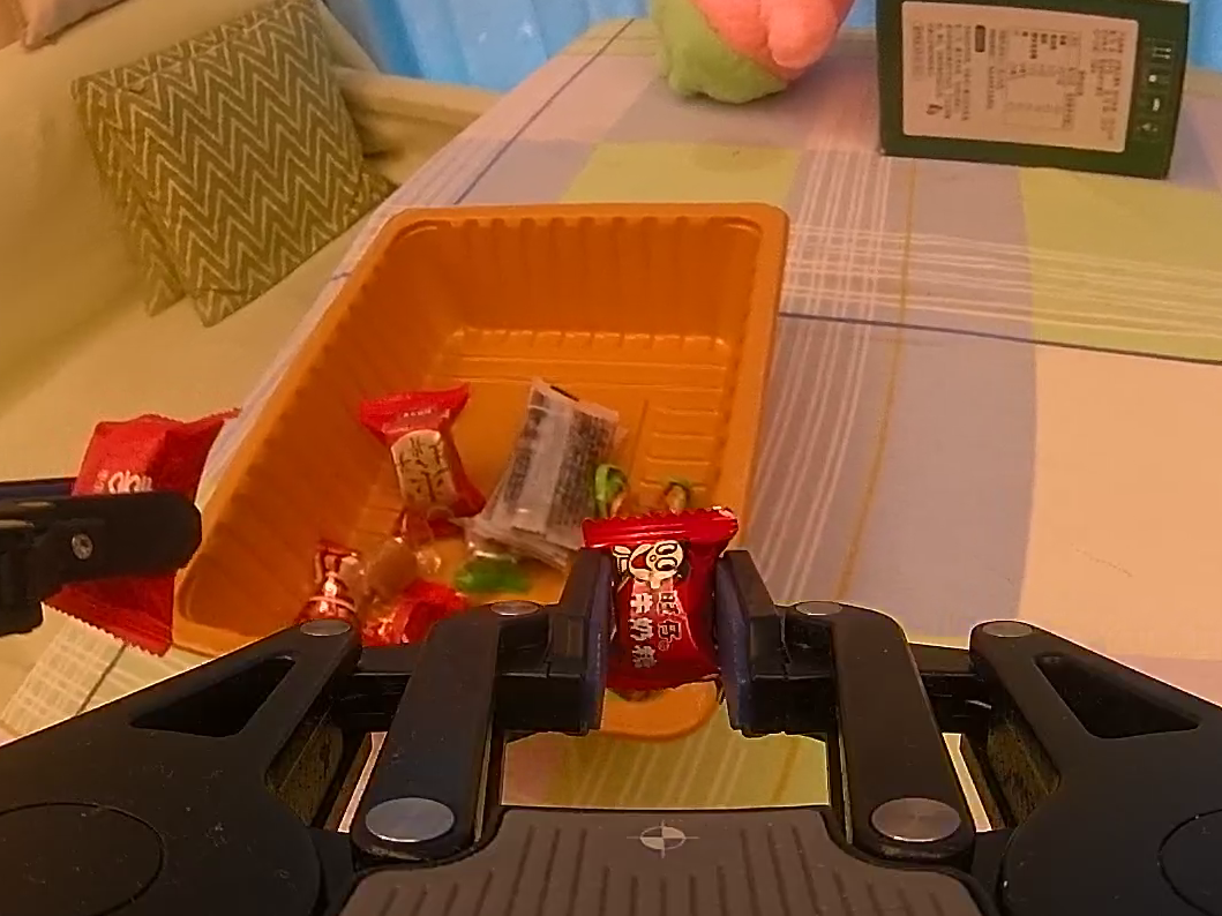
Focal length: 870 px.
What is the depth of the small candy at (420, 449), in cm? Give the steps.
Actual span ≈ 5.9 cm
Edges: (412, 391), (431, 522)
Span in the image = √((431 - 412)² + (522 - 391)²) = 132 px
Depth = focal length × actual span / span in the image = 870 × 5.9 / 132 = 38.9 cm
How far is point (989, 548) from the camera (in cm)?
32.7
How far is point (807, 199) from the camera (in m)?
0.527
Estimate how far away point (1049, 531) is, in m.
0.328
